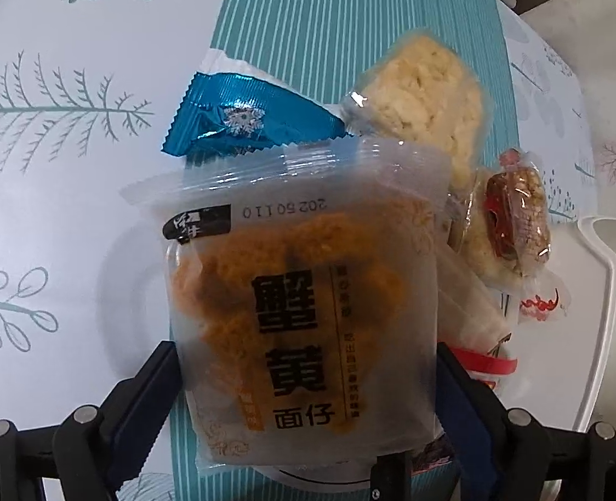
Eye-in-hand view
Point 563,373 vs point 54,234: is the first one nearer the camera? No
Do you think point 570,307 or point 232,73 is closer to the camera? Closer: point 232,73
Is point 170,104 set back farther from the camera than point 476,398? Yes
Give the 3D distance separating point 570,307 and point 476,398. They're about 13.4 centimetres apart.
Would you say point 545,201 lies more than 7 centimetres from where the camera is? Yes
how far is it point 563,373 to point 54,234 About 26.5 centimetres, straight-line.
